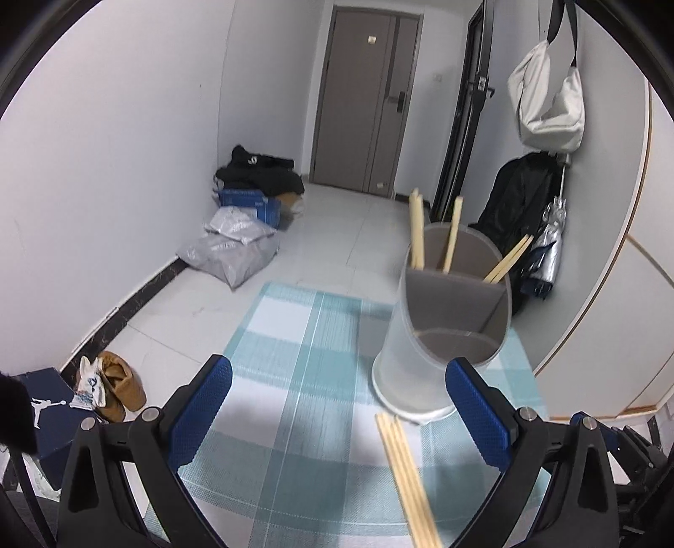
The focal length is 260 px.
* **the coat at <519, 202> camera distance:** 42.8 cm
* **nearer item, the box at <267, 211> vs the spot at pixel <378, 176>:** The box at <267, 211>
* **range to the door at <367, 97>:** 193.5 cm
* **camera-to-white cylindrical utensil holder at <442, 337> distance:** 20.6 cm
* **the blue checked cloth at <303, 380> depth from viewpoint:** 28.0 cm
